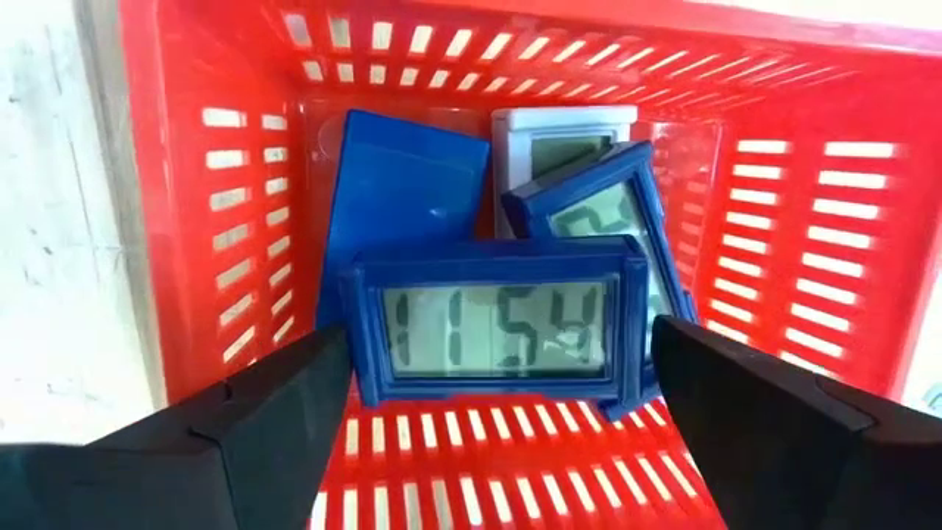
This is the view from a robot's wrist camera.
Question: Move the jaws to point at the red tray at 222,221: how far each way (meters)? Round it.
Answer: left 0.05 and up 0.03

Question: whats the distance gripper tips -> the blue clock at 493,327
Use meters. Round it. Digits only.
Answer: 0.01

